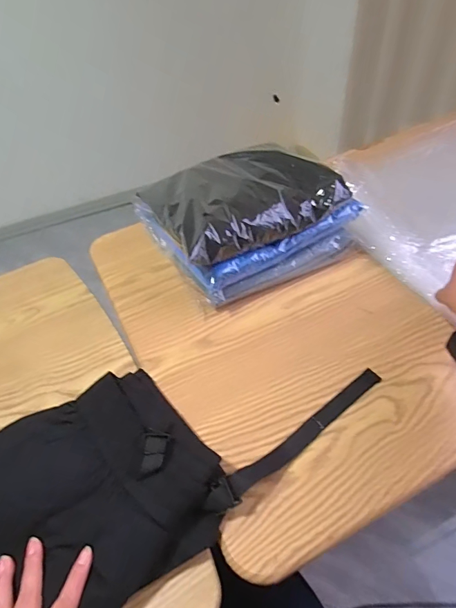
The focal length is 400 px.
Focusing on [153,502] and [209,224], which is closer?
[153,502]

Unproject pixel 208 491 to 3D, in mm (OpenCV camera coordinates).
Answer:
(-19, 180, 377)

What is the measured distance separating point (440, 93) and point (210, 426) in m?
1.281

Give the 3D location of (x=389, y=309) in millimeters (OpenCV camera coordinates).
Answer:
(222, 8, 556)

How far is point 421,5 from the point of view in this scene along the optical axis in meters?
1.193

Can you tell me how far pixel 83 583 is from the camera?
0.338 metres

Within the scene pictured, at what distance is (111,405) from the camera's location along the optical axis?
436mm

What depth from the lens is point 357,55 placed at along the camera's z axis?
144.2 centimetres

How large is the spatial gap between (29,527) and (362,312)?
0.466 metres

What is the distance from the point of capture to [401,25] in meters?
1.267

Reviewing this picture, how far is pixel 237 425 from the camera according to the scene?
0.458 m

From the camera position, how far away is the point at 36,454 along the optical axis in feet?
1.333

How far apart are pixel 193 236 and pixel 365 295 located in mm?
262

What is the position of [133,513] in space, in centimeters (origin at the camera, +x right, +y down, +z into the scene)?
(-8.8, 19.6, 36.6)

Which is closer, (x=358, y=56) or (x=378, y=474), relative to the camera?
(x=378, y=474)

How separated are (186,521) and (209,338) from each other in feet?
0.787

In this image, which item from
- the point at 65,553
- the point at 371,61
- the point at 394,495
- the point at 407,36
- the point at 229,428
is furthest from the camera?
the point at 371,61

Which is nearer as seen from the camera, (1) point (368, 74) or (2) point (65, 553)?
(2) point (65, 553)

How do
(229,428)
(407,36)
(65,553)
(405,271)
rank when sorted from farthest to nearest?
1. (407,36)
2. (405,271)
3. (229,428)
4. (65,553)

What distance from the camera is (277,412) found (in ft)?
1.529

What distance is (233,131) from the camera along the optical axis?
7.413 ft

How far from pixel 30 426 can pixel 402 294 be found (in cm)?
50.6

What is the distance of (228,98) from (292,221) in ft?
6.112
